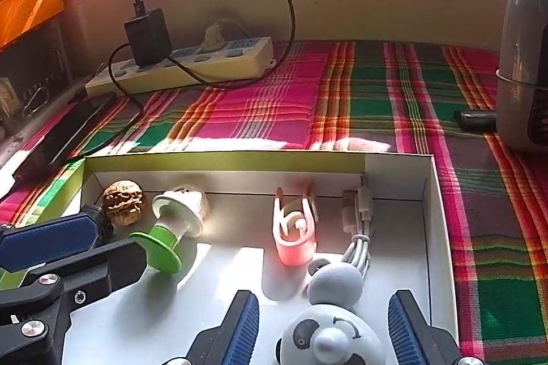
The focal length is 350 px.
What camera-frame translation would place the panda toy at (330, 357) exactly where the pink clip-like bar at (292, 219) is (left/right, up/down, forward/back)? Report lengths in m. Left: 0.018 m, up: 0.052 m, forward: 0.059 m
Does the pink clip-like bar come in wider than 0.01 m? Yes
